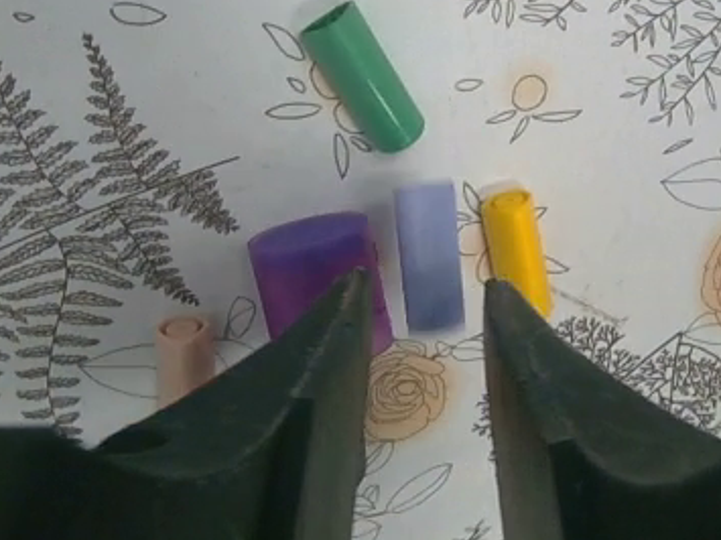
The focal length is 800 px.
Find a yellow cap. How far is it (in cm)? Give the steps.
Position in the image: (510, 218)
Endpoints: (490, 261), (544, 250)
Span in pixels = sqrt((544 - 490)**2 + (261 - 250)**2) = 55 px
Physical span ~ 1.3 cm
Distance from the camera = focal length * physical span / span in pixels = 800 * 1.3 / 55 = 18.9 cm
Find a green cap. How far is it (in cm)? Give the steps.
Position in the image: (338, 39)
Endpoints: (323, 16), (408, 144)
Span in pixels = sqrt((408 - 323)**2 + (144 - 16)**2) = 154 px
Physical span ~ 3.1 cm
Distance from the camera = focal length * physical span / span in pixels = 800 * 3.1 / 154 = 16.1 cm
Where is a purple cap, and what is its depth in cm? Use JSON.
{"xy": [301, 254], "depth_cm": 16.5}
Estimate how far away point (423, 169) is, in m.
0.179
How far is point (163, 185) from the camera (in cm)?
16.5
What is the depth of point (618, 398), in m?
0.089
